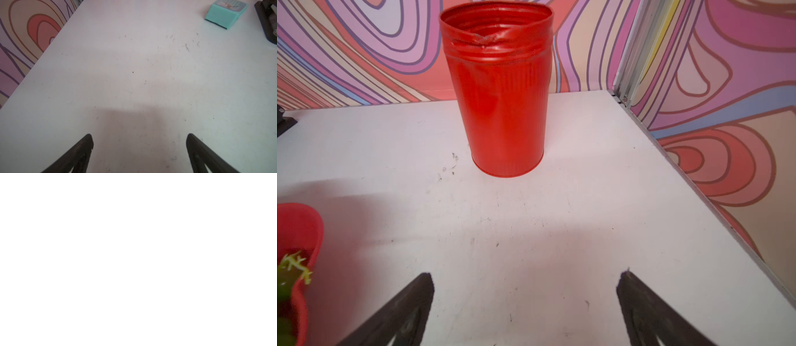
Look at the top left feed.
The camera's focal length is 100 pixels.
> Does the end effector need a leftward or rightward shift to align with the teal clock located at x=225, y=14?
right
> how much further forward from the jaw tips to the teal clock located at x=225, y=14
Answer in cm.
18.5 cm
